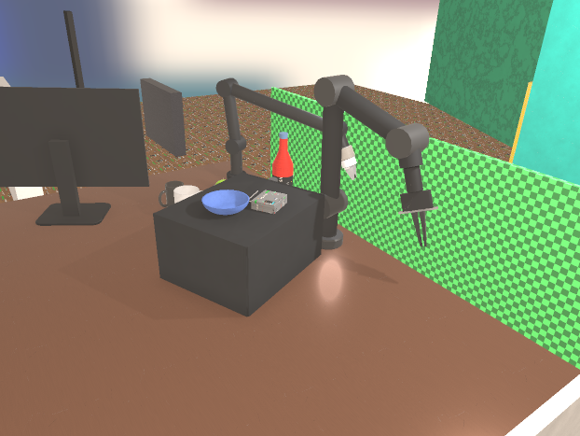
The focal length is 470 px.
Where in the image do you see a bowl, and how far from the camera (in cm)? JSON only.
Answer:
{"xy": [225, 202], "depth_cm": 131.0}

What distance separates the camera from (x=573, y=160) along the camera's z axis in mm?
1734

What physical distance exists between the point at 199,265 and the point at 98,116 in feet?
2.214

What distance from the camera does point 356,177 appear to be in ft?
6.170

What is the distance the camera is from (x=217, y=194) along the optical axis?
1312 millimetres

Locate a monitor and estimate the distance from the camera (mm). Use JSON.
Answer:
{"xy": [69, 145], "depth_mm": 1563}

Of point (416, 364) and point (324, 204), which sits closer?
point (416, 364)

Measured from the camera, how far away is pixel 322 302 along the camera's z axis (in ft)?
4.108

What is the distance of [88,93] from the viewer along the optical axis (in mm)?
1495

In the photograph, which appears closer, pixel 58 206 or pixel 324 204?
pixel 324 204

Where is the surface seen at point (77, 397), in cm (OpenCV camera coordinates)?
(-42.9, 36.2, 94.6)

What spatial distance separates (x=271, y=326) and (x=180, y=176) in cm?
108.0

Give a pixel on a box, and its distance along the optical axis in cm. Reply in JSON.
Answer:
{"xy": [269, 202], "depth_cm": 126.9}

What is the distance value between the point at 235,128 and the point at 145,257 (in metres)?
0.713

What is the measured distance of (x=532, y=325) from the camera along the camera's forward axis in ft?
4.526

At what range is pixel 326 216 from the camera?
145.2 cm

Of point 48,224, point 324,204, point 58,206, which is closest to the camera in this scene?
point 324,204

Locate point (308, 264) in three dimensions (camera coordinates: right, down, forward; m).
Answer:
(0.055, 0.142, 1.416)

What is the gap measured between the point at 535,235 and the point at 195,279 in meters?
0.954

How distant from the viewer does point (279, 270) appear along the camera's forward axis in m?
1.265
